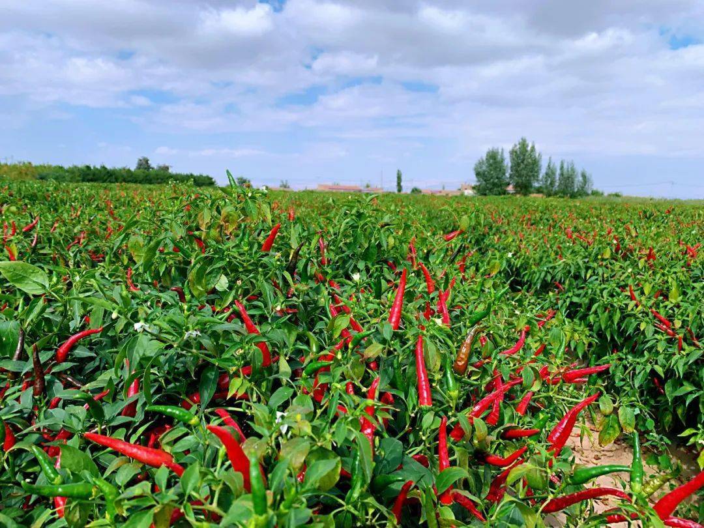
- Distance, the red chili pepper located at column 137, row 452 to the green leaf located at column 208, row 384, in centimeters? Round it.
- Estimated: 11 centimeters.
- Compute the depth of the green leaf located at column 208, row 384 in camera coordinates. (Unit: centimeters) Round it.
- Close to 75 centimeters.
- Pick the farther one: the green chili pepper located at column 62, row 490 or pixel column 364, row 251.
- I think pixel column 364, row 251.
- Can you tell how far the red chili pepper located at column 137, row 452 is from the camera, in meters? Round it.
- About 0.72 meters from the camera.
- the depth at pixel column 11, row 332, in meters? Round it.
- Maybe 0.75 meters.
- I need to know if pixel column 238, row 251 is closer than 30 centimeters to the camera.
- No
